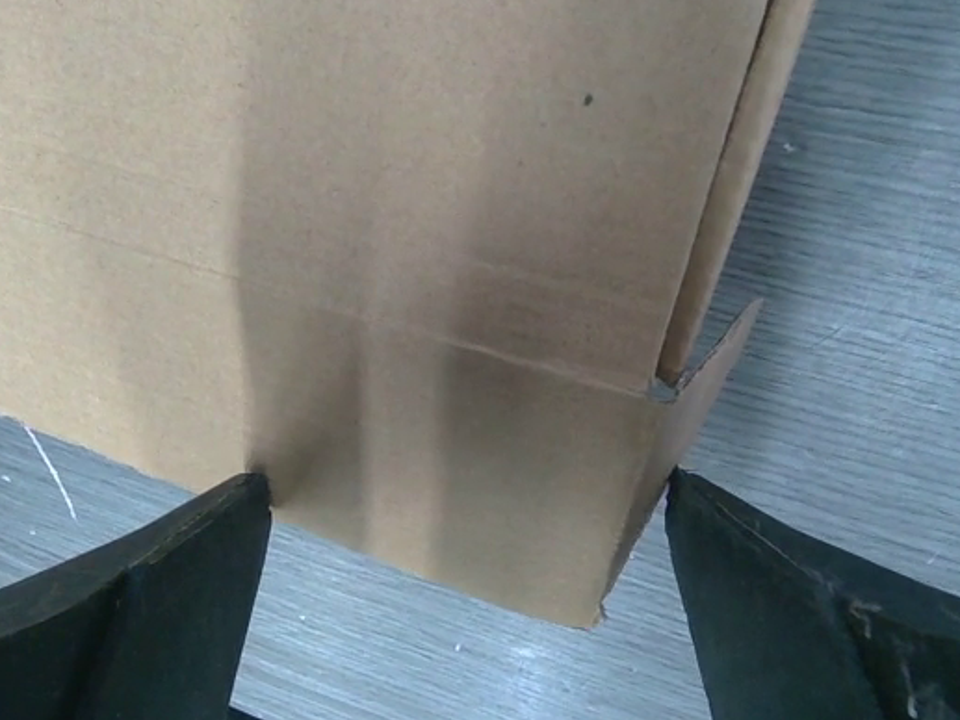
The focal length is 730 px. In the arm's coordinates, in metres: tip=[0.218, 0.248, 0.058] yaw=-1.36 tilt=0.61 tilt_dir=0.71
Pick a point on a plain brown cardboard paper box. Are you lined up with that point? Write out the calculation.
Plain brown cardboard paper box: pixel (355, 221)
Going straight down, the gripper lands at: (460, 485)
Offset right in the picture ≈ -0.009 m
Offset up in the picture ≈ 0.055 m
Picture right, in the arm's axes = (cos(yaw), sin(yaw)) = (cos(-1.36), sin(-1.36)) = (0.209, -0.978)
Picture up, in the arm's axes = (-sin(yaw), cos(yaw)) = (0.978, 0.209)
Move = offset right · picture right + offset up · picture up = -0.009 · (0.209, -0.978) + 0.055 · (0.978, 0.209) = (0.052, 0.020) m
Goal = tip + move = (0.218, 0.248) + (0.052, 0.020) = (0.270, 0.268) m
Distance to move = √(0.052² + 0.020²) = 0.056 m
Lined up (within 0.02 m)? 0.056 ≥ 0.02, so no
